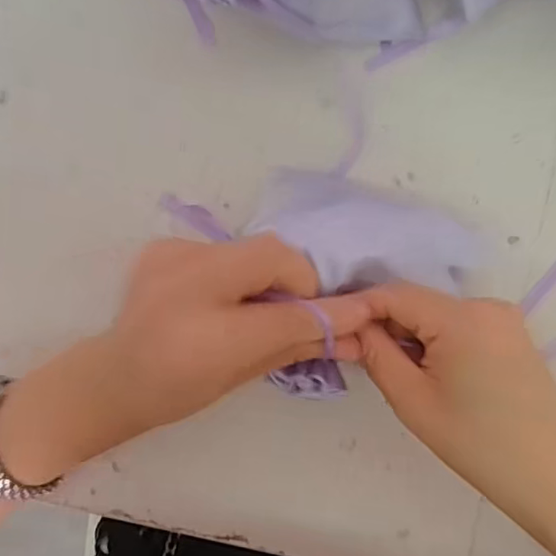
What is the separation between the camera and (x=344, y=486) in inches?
11.94

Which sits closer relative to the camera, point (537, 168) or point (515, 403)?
point (515, 403)

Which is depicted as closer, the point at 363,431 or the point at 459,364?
the point at 459,364

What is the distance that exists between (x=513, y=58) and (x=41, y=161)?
281mm

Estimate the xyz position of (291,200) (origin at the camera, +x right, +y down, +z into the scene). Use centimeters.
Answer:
(0.9, -4.4, 32.0)

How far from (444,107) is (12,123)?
0.836 feet

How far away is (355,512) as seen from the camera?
302 millimetres

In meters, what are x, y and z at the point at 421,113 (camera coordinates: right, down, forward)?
(0.083, -0.093, 0.318)

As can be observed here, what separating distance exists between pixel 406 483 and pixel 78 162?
0.872 feet

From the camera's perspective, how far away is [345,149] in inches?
12.52

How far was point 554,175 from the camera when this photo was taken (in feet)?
1.007

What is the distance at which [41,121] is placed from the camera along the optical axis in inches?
13.54

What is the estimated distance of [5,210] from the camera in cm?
33.7

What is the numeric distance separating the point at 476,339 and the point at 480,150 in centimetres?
14.0

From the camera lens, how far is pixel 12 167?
1.118 feet

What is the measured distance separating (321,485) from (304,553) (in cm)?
4.0

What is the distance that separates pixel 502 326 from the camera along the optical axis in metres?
0.223

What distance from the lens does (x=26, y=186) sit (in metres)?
0.339

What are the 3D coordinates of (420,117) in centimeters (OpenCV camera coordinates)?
(8.2, -9.1, 31.7)

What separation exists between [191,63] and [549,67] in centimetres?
20.6

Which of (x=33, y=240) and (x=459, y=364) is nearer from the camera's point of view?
(x=459, y=364)
